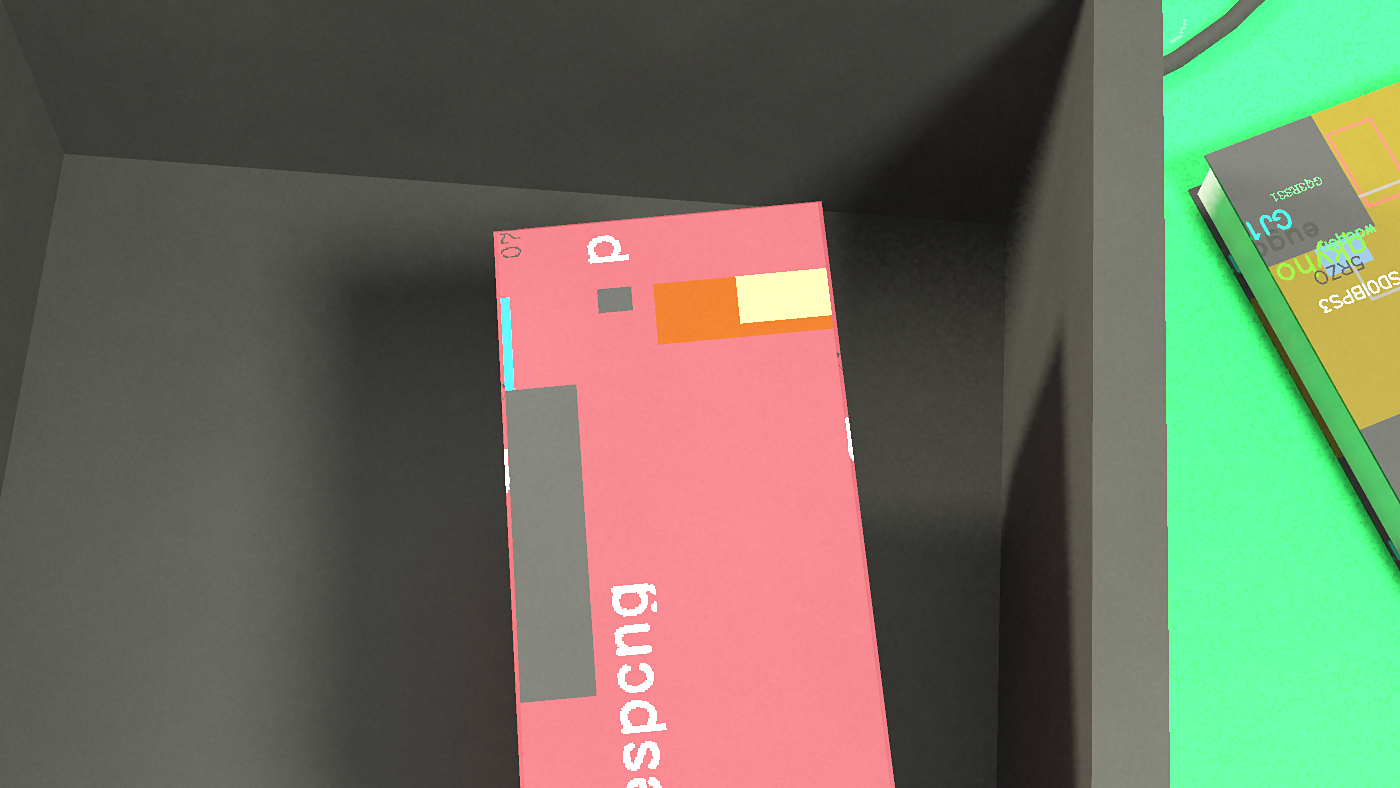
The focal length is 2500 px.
Q: How far from the camera would you say the surface at <1009, 569> is? A rough figure will do. Answer in a sentence.
A: It's 0.57 meters away.
Q: How far from the camera would you say the surface at <495, 747> is? A rough figure will do. Answer in a sentence.
A: It's 0.56 meters away.
Q: How far from the camera would you say the surface at <280, 294> is? A rough figure will do. Answer in a sentence.
A: It's 0.60 meters away.
